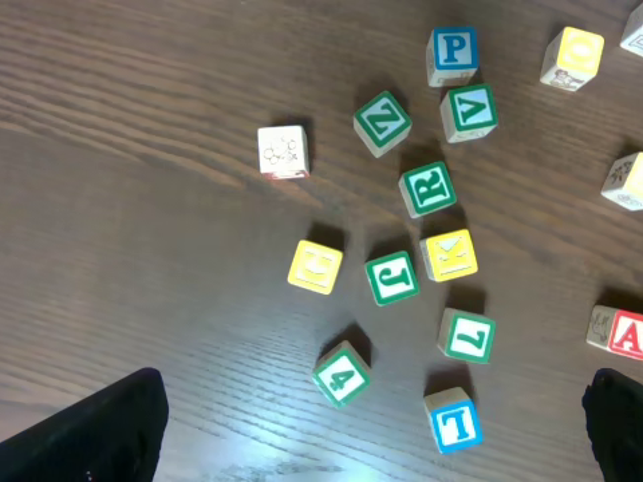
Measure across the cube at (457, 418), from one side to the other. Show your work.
Physical span ≈ 3.1 cm
Edge pixels: (430, 427), (475, 413)
Span in the image = √((475 - 430)² + (427 - 413)²) = 47 px
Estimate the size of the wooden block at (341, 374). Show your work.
Physical span ≈ 3.3 cm
Edge pixels: (321, 391), (361, 359)
Span in the image = √((361 - 321)² + (391 - 359)²) = 51 px
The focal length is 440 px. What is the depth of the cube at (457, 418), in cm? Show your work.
Depth = focal length × physical span / span in the image = 440 × 3.1 / 47 = 29.0 cm
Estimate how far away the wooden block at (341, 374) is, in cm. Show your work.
Depth = focal length × physical span / span in the image = 440 × 3.3 / 51 = 28.5 cm
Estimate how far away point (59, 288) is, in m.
0.31
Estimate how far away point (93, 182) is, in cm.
31.5
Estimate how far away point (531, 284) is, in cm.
32.4
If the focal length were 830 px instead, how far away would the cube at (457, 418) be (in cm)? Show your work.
Depth = focal length × physical span / span in the image = 830 × 3.1 / 47 = 54.7 cm
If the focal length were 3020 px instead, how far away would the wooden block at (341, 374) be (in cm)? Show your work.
Depth = focal length × physical span / span in the image = 3020 × 3.3 / 51 = 195.4 cm
